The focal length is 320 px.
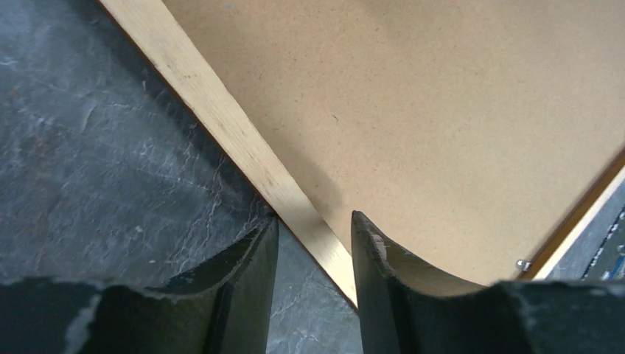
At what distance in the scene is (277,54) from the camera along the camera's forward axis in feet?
0.42

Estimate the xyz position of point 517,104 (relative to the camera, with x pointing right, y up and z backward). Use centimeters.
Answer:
(13.3, 4.9, -21.0)

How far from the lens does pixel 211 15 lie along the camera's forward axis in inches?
4.55

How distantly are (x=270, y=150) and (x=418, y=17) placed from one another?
102 mm

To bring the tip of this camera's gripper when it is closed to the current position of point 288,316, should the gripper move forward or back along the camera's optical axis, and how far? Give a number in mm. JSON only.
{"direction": "forward", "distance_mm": 26}

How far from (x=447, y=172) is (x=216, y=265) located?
15.5cm

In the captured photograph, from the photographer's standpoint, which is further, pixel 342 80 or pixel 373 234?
pixel 342 80

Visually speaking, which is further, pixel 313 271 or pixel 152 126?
pixel 313 271

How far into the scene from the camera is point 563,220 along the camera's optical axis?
10.90 inches

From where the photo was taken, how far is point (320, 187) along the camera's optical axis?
155 mm

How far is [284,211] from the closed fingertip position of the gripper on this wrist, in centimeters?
1.7

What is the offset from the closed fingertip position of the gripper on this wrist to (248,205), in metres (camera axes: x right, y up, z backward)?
(-0.031, 0.006, 0.000)

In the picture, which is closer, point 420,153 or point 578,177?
point 420,153

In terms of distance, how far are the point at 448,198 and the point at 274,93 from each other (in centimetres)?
13.0

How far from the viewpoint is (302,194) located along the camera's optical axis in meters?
0.14

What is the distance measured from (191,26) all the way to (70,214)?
0.271ft

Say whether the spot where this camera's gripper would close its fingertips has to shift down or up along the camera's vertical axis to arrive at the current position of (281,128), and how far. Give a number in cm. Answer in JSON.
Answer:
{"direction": "up", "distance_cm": 4.0}

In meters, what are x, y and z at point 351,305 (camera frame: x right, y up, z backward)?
(0.021, -0.079, -0.195)

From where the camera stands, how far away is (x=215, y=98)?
11.3 centimetres

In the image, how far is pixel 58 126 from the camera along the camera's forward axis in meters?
0.11

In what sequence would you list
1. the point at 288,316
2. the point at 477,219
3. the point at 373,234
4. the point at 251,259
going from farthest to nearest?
the point at 477,219 → the point at 288,316 → the point at 373,234 → the point at 251,259

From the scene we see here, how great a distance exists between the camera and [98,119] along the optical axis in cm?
11.5

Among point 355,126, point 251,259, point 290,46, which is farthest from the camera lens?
point 355,126

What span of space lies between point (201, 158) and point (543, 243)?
0.934ft

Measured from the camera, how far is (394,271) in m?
0.08

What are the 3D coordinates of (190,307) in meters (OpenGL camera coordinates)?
(-0.018, -0.018, -0.045)

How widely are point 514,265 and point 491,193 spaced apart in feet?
0.26
